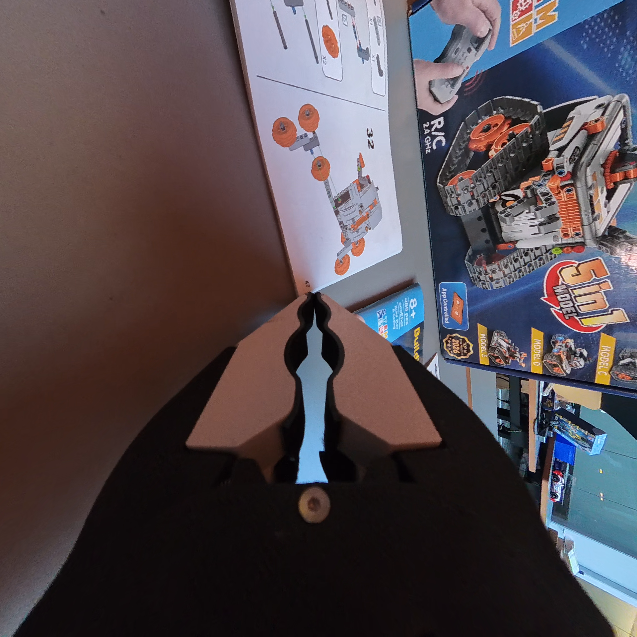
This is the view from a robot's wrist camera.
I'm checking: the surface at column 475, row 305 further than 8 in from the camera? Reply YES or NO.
YES
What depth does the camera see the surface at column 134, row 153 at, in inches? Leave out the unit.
3.6
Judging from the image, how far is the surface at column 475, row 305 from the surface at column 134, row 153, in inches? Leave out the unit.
11.0
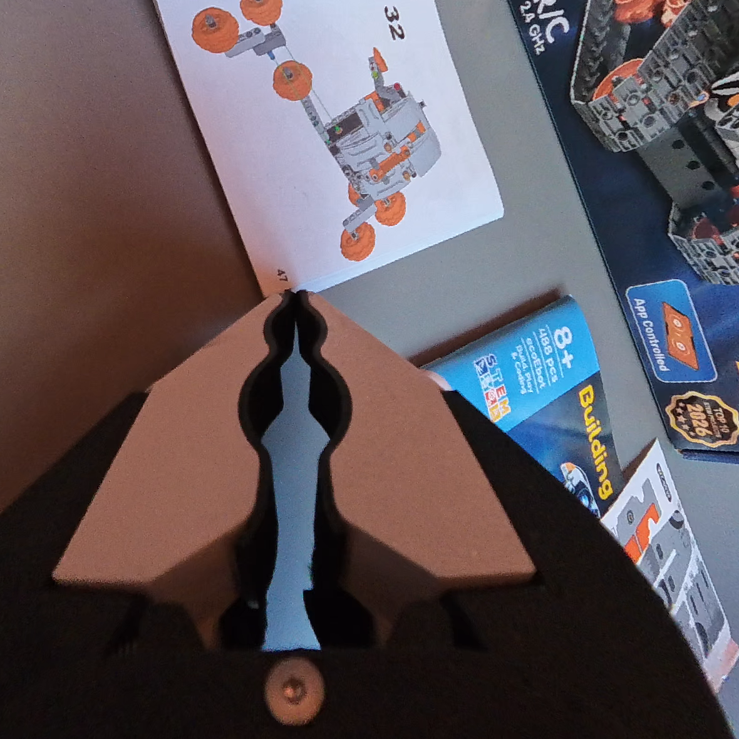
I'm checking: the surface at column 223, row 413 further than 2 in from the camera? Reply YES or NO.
YES
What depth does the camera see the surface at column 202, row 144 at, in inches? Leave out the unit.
5.4
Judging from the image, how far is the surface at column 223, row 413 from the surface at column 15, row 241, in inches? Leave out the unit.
2.8
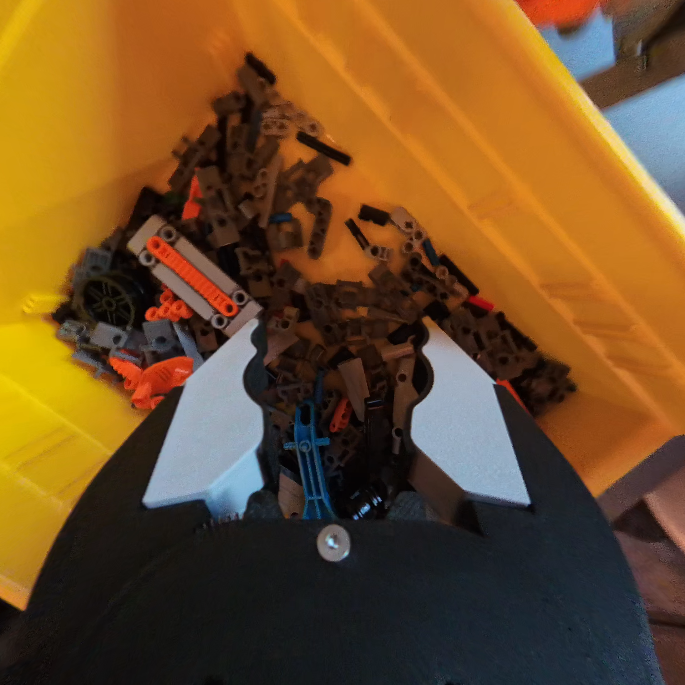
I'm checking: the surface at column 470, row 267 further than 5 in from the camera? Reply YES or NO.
YES
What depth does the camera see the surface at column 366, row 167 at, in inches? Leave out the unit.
6.0
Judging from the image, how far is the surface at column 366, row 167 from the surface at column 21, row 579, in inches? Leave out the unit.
8.5
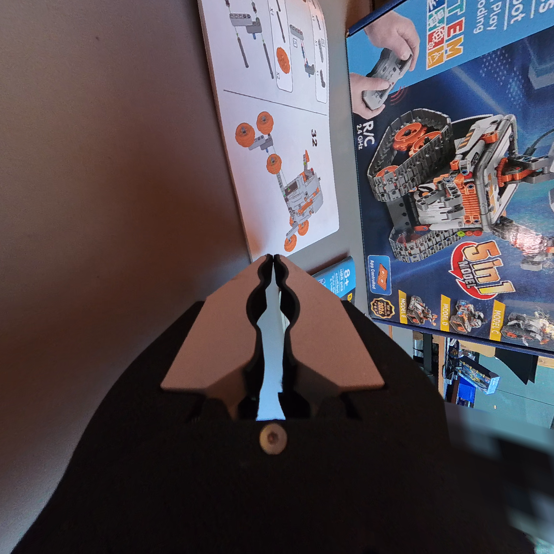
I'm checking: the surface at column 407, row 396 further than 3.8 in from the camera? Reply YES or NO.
NO
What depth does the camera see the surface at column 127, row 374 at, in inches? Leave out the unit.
2.7
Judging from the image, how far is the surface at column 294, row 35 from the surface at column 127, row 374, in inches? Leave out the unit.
8.7
